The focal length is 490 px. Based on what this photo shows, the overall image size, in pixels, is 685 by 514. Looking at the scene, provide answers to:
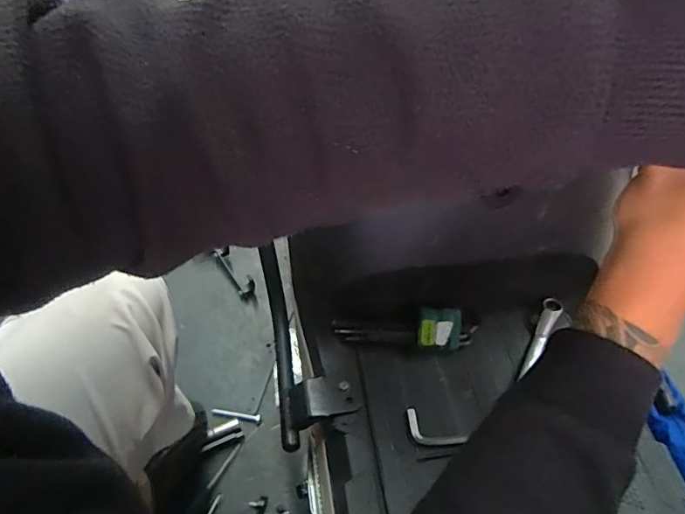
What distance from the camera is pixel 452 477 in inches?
12.49

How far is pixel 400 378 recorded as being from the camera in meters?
0.59

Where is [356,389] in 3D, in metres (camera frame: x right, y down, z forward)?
(0.017, 0.158, 0.580)

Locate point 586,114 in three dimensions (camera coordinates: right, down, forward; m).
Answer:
(0.088, -0.051, 0.188)

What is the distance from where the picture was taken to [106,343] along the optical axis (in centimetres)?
47.7

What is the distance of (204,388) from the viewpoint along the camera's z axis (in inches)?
35.89

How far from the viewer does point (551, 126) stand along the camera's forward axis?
19.3 centimetres

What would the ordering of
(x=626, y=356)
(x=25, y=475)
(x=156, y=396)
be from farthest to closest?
(x=156, y=396) > (x=626, y=356) > (x=25, y=475)

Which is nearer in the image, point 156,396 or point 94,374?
point 94,374

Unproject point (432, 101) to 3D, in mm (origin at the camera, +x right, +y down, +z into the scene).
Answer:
(33, -58, 193)

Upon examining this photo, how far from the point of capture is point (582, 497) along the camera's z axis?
0.882 feet

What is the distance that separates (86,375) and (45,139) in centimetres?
35.6

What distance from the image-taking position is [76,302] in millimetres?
466

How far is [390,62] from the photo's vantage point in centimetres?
19.4

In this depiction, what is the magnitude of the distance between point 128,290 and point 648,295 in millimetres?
438

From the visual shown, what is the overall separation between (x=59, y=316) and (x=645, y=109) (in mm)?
480

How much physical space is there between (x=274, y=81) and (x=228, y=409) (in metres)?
0.81

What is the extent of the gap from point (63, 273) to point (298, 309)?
409 millimetres

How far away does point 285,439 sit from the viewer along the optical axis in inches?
22.40

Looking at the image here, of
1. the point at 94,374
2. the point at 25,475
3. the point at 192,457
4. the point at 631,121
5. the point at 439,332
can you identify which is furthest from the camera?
the point at 192,457

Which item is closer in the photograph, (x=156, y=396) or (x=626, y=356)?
(x=626, y=356)

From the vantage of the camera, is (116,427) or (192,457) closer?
(116,427)

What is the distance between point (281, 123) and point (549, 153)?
107mm
